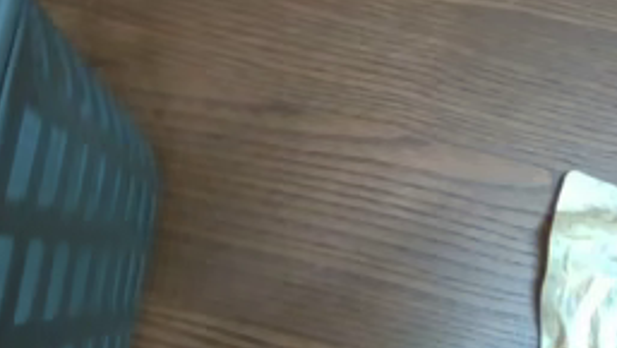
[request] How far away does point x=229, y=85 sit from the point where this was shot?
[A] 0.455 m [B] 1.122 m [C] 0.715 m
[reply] A
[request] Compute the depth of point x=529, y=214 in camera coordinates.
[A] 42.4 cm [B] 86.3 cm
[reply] A
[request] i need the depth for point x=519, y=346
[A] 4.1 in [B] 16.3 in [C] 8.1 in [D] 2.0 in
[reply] B
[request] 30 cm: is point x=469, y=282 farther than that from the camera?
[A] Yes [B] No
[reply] A
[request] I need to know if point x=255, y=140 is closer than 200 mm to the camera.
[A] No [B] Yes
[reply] A
